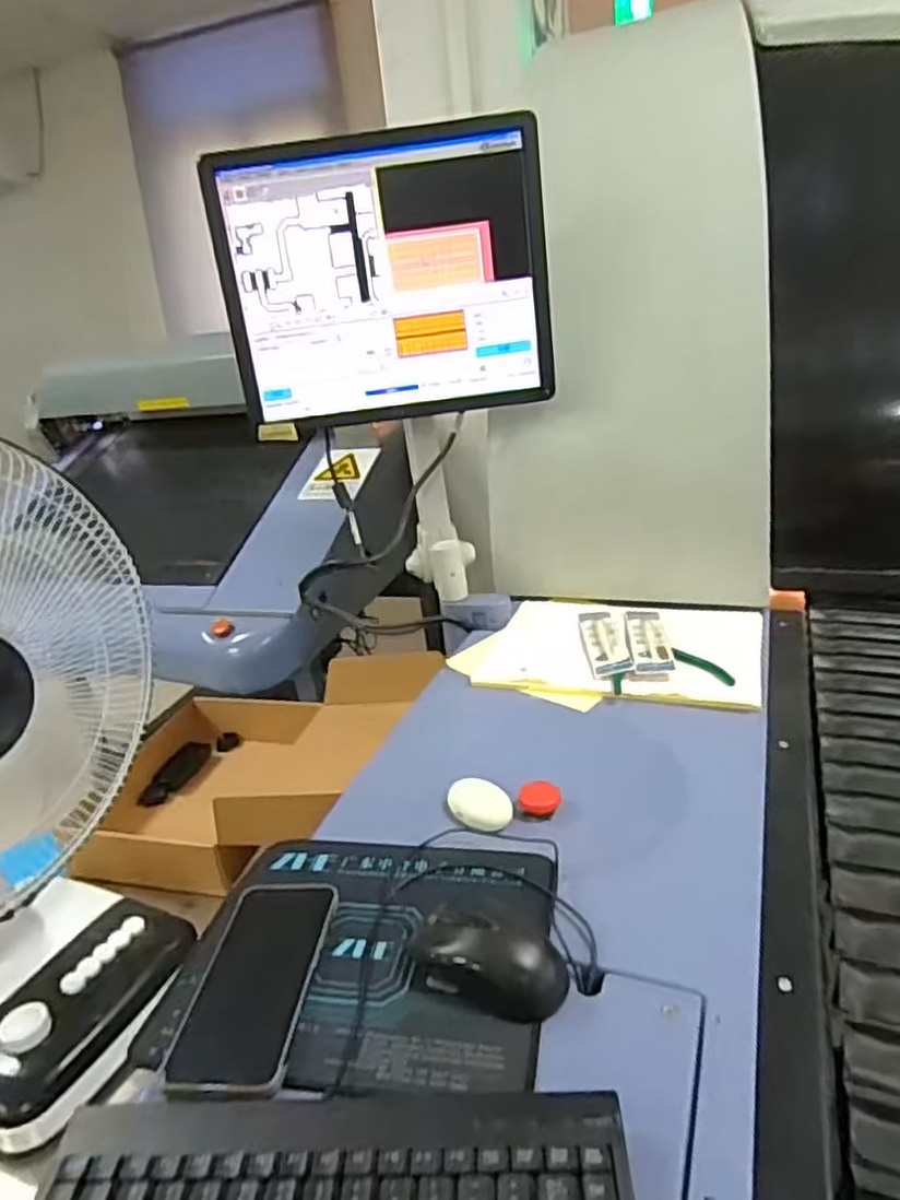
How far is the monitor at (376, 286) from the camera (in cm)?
88.5
